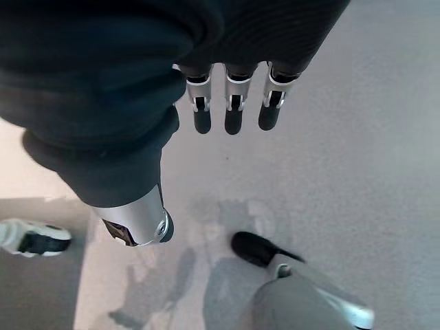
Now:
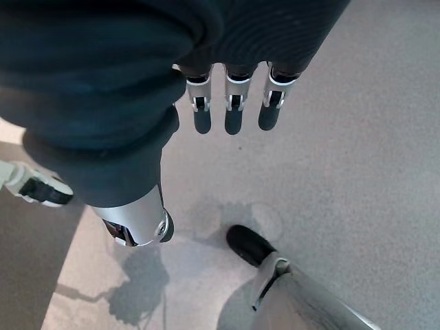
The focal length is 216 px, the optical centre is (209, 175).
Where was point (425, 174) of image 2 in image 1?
[393, 149]
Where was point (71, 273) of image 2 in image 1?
[85, 317]
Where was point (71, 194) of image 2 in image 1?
[69, 239]
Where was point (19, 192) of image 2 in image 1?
[18, 249]
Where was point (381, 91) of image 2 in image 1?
[340, 81]
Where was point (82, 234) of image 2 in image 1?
[88, 275]
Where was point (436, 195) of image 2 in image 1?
[407, 166]
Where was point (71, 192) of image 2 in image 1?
[69, 237]
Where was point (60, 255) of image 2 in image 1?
[70, 301]
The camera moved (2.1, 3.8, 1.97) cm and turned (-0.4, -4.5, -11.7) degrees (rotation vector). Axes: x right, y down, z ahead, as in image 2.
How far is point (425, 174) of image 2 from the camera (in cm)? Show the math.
Same point in image 1: (393, 149)
Lens distortion: small
Corrected for the turn = (393, 149) rotated by (0.4, 4.5, 11.7) degrees = (426, 188)
Parallax in y = 188 - 174 = 14 px
Pixels from centre = 188 - 175 = 13 px
Depth = (focal length * move down - pixels from centre * move ahead) / parallax = (216 * 3.8 - 13 * 1.97) / 14 = (820.8 - 25.61) / 14 = 795.19 / 14 = 56.8 cm
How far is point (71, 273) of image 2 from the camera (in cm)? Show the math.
Same point in image 1: (85, 317)
Lens distortion: small
Corrected for the turn = (85, 317) rotated by (0.4, 4.5, 11.7) degrees = (83, 284)
Parallax in x = 83 - 71 = 12 px
Pixels from centre = 83 - 209 = -126 px
Depth = (focal length * move right - pixels from centre * move ahead) / parallax = (216 * 2.1 - (-126) * 1.97) / 12 = (453.6 - (-248.22)) / 12 = 701.82 / 12 = 58.5 cm
